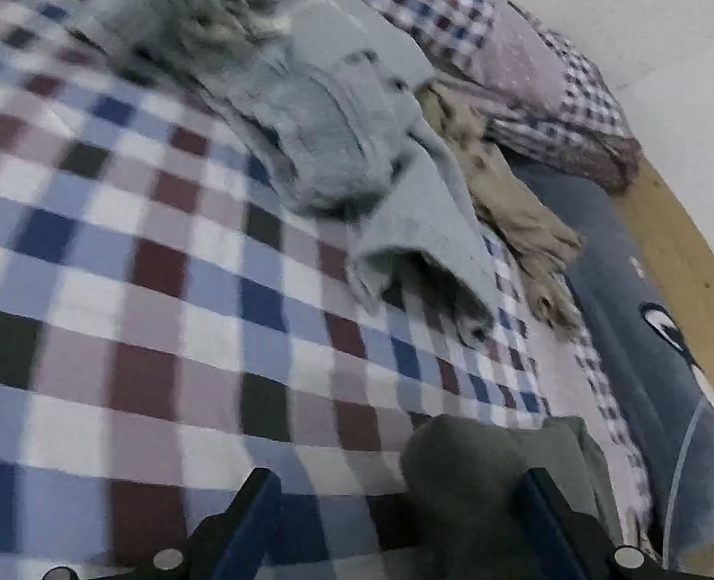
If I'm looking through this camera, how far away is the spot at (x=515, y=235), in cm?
The spot at (x=515, y=235) sits about 48.4 centimeters away.
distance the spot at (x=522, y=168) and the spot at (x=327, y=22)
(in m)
It's about 0.796 meters.
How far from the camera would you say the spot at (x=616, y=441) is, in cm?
Somewhere near 52.6 centimeters.
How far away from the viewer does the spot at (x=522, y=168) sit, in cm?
93.8 centimeters or so.
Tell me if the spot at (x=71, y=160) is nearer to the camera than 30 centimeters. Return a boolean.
True
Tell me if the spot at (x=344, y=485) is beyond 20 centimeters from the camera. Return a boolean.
False
